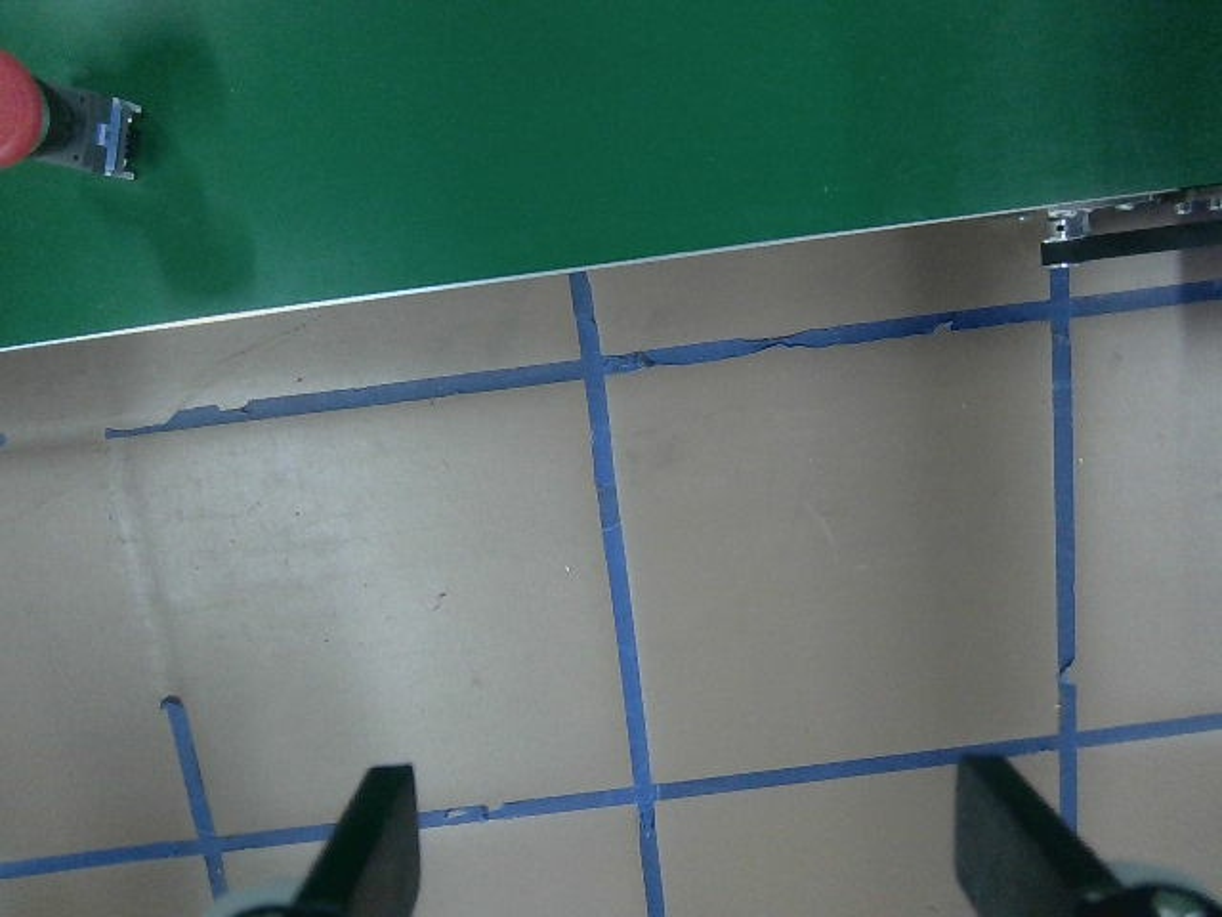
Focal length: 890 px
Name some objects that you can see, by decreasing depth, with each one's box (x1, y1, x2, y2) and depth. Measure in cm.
1. black metal bracket: [1041, 220, 1222, 267], 39.9 cm
2. green board: [0, 0, 1222, 348], 35.5 cm
3. red and black connector: [0, 50, 141, 180], 33.0 cm

